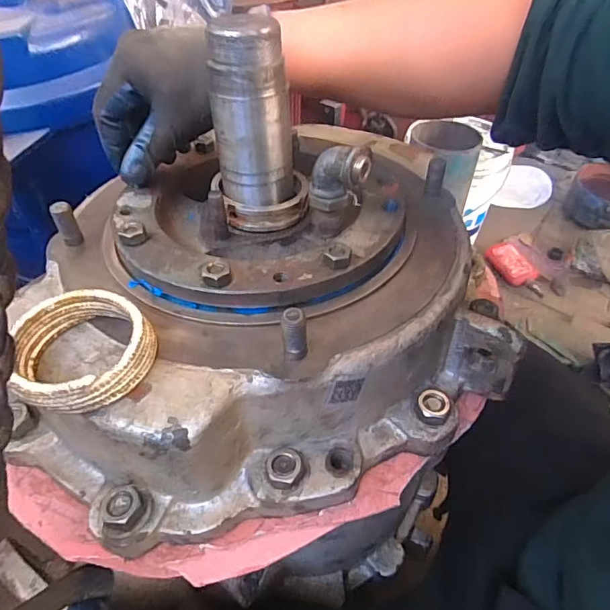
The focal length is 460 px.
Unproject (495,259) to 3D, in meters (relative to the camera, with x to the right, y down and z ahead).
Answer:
(0.547, -0.130, 1.320)

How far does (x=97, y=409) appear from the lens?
0.271 meters

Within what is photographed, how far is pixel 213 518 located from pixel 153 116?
1.002 ft

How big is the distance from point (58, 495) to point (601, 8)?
1.676ft

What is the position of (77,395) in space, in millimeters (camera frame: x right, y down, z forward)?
(-128, 51, 258)

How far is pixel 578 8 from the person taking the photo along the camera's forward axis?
1.065 ft

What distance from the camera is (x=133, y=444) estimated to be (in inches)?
10.61

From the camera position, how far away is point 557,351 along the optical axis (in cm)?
109.9

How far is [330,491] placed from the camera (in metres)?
0.308

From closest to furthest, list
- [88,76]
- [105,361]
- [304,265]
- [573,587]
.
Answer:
[105,361], [304,265], [573,587], [88,76]

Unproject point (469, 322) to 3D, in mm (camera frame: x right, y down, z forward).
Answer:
(124, 13, 345)

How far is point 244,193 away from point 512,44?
24.2 cm

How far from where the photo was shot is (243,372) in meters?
0.290

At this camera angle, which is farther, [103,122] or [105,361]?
[103,122]

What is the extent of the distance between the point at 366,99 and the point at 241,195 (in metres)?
0.145

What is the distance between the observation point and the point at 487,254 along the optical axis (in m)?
1.342

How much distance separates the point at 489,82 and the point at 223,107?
225 millimetres

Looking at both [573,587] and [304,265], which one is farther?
[573,587]

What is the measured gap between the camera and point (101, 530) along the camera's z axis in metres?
0.290

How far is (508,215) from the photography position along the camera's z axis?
4.913ft

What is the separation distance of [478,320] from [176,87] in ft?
0.960

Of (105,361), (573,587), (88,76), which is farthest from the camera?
(88,76)

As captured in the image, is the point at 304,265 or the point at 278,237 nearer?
the point at 304,265
